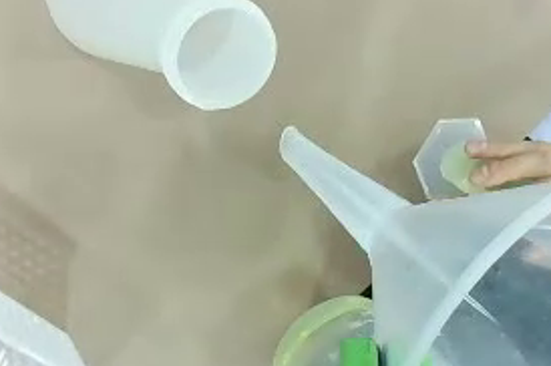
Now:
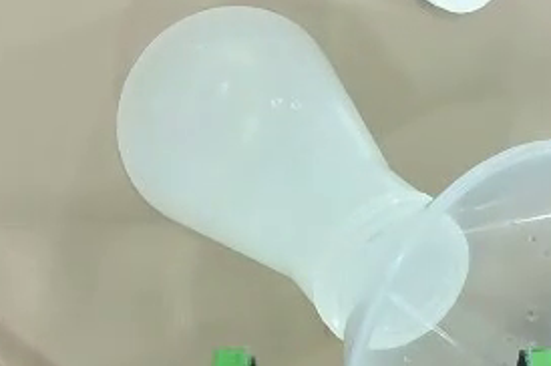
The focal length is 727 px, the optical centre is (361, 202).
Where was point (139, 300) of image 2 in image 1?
[67, 125]
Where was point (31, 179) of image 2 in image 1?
out of view
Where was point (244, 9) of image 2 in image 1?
out of view
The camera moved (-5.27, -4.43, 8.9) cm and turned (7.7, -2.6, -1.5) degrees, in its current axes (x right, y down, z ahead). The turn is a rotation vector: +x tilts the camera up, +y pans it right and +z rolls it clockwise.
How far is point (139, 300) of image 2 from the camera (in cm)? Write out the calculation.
Match in image 1: (67, 125)
Lens distortion: too large to triangulate
Estimated depth ≈ 35.2 cm
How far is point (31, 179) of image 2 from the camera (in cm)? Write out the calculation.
Match in image 1: out of view, so can't triangulate
Estimated depth ≈ 30.4 cm
